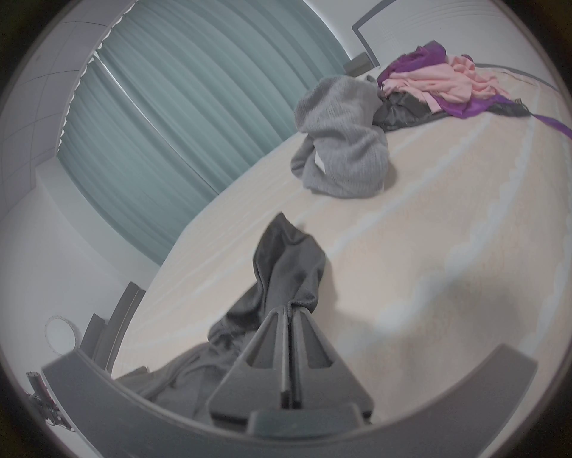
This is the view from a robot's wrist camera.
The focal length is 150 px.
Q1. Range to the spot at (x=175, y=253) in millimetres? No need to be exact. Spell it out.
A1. Seven hundred twenty-two millimetres

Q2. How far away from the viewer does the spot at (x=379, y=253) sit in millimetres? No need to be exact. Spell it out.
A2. One hundred six millimetres

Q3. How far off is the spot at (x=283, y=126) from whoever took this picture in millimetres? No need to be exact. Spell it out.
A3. One thousand one hundred thirty-three millimetres

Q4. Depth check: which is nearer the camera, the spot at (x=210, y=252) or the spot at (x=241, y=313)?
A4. The spot at (x=241, y=313)

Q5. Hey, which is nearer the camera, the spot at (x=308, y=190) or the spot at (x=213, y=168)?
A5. The spot at (x=308, y=190)

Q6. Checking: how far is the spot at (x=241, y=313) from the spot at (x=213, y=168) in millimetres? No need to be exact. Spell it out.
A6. One thousand four hundred fifty-two millimetres

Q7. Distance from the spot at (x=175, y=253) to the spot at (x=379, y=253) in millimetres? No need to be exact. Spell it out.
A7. Nine hundred thirteen millimetres

